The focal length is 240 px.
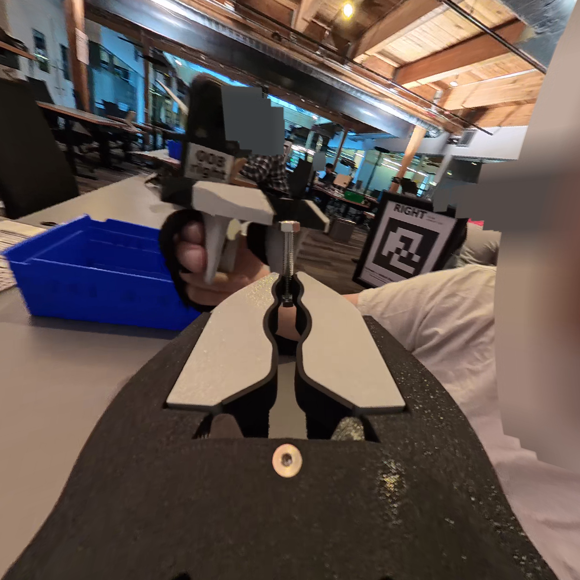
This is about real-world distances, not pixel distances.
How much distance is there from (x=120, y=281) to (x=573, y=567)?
529 mm

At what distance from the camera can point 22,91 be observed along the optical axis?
3.080 ft

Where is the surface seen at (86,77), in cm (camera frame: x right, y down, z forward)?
(-370.7, -386.1, 442.7)

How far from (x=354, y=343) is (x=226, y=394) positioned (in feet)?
0.145

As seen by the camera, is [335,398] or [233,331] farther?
[233,331]

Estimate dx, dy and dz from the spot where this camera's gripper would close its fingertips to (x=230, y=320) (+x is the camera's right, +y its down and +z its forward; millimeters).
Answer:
(-22, 19, -53)

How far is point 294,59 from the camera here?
4.630 metres

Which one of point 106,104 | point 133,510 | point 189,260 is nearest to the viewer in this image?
point 133,510

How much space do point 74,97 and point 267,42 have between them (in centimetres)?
359.9

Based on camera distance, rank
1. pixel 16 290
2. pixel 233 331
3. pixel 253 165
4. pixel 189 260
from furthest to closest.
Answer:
pixel 253 165
pixel 16 290
pixel 189 260
pixel 233 331

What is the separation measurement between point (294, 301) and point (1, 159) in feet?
4.054

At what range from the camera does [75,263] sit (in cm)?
45.7

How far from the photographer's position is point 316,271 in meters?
2.919

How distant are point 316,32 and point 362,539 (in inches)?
259.00

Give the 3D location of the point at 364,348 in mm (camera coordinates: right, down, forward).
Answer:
(25, 19, 81)

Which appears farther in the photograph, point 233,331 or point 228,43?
point 228,43

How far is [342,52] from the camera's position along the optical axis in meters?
4.758

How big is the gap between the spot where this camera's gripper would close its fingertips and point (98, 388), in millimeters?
305

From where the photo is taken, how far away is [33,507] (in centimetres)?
19.9

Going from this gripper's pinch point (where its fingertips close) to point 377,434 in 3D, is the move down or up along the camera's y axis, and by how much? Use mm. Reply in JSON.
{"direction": "down", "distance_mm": 42}

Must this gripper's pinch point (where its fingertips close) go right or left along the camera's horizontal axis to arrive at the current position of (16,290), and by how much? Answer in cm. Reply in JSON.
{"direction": "left", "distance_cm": 43.9}

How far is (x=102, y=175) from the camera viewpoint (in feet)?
12.602

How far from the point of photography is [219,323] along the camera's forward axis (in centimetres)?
9.0

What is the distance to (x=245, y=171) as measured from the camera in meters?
1.926

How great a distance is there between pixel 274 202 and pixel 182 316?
11.87 inches

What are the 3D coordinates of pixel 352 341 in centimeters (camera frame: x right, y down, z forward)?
(2.2, 1.8, 8.4)

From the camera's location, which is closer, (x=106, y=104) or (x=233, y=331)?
(x=233, y=331)
